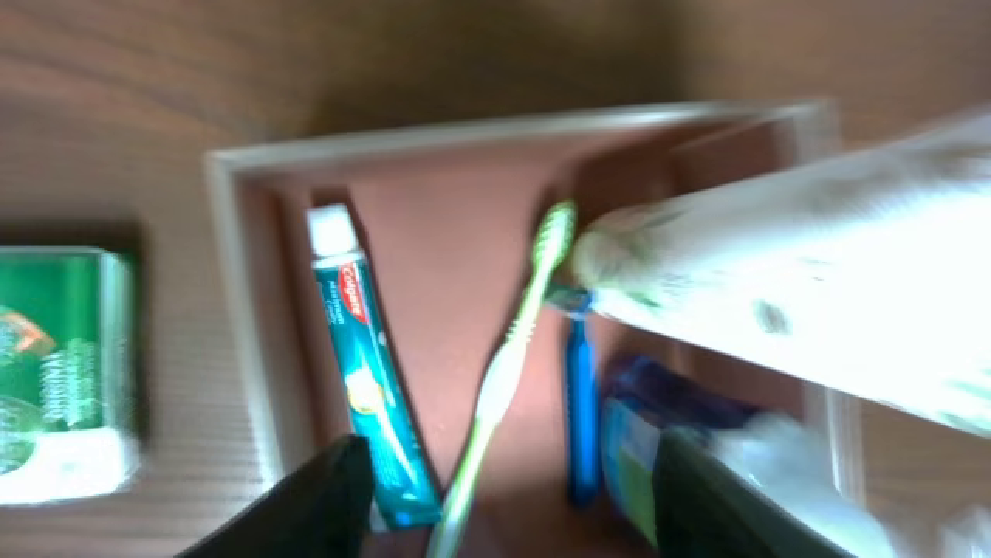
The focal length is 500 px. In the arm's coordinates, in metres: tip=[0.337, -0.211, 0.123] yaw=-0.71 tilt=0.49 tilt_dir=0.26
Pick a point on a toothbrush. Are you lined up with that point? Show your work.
Toothbrush: pixel (552, 242)
Spot straight below the gripper: (408, 336)
Offset right in the image ≈ 0.066 m
Offset up in the image ≈ 0.043 m
Image right, in the arm's axes = (cos(yaw), sin(yaw)) = (cos(-0.71), sin(-0.71)) = (0.758, -0.652)
Image up, in the arm's axes = (-sin(yaw), cos(yaw)) = (0.652, 0.758)
Move = offset right × image right + offset up × image up = 0.066 × (0.758, -0.652) + 0.043 × (0.652, 0.758) = (0.078, -0.010) m
New position = tip + move = (0.337, -0.211) + (0.078, -0.010) = (0.415, -0.221) m
Length of the move = √(0.078² + (-0.010)²) = 0.079 m
Lined up (within 0.02 m)? 0.079 ≥ 0.02, so no
